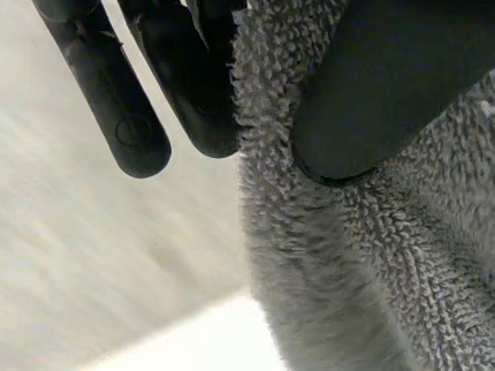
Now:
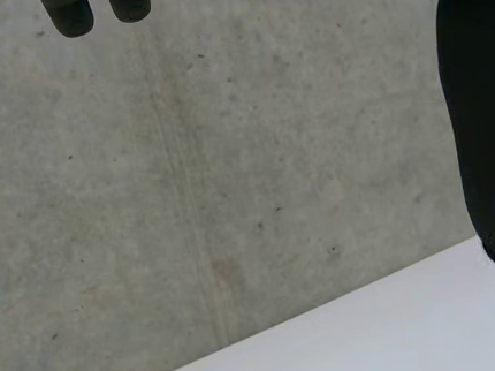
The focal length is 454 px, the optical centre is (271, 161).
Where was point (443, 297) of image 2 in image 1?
out of view
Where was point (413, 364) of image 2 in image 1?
out of view
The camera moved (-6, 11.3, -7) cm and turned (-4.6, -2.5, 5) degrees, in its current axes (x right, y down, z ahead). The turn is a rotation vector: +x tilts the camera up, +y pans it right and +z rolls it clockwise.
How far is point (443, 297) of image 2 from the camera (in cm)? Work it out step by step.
Same point in image 1: out of view, so can't triangulate
Estimated depth ≈ 43.5 cm
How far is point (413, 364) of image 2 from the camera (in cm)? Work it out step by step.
Same point in image 1: out of view, so can't triangulate
Estimated depth ≈ 35.9 cm
